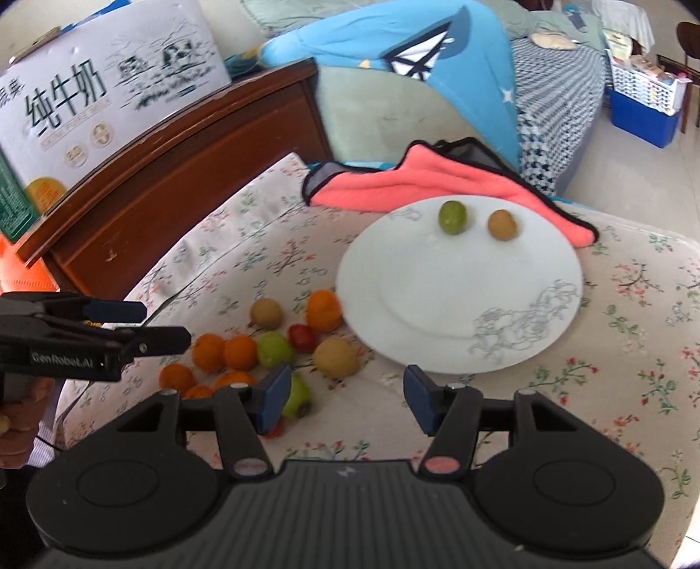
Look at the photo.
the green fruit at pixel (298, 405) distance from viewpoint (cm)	20
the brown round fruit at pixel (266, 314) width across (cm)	3
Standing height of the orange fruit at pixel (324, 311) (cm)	3
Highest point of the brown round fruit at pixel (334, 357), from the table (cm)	2
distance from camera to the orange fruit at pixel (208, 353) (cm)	25
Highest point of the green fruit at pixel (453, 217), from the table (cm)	3
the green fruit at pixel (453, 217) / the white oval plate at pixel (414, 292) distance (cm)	8
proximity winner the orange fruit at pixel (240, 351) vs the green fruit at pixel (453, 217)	orange fruit
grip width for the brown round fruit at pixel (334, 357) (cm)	3
